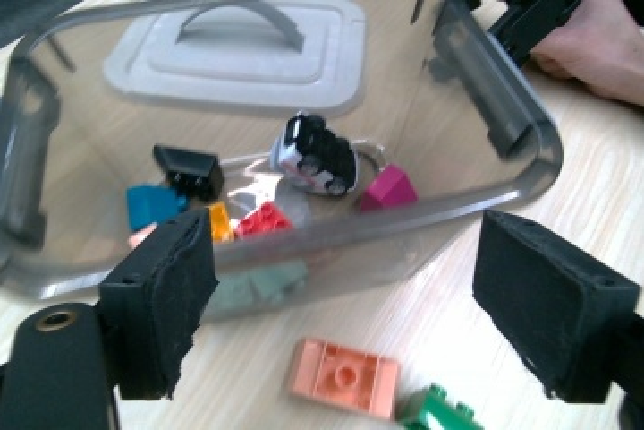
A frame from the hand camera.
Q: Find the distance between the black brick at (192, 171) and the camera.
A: 27.1 centimeters.
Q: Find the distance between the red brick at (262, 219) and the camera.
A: 26.5 centimeters.
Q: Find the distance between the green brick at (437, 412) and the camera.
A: 19.0 centimeters.
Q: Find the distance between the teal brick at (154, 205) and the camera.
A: 26.1 centimeters.
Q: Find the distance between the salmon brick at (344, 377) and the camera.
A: 22.3 centimeters.
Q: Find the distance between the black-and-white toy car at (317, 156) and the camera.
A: 26.2 centimeters.
